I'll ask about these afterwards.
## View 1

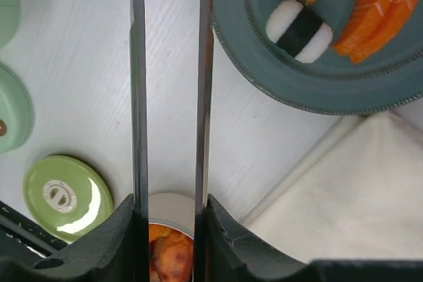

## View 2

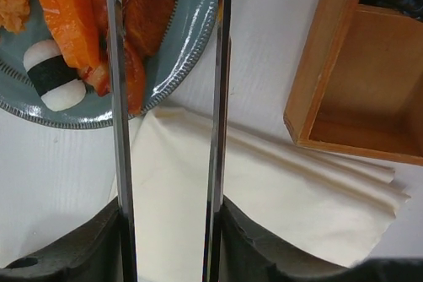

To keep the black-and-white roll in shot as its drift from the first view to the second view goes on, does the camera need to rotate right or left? Left.
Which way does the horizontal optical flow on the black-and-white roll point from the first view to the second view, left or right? Left.
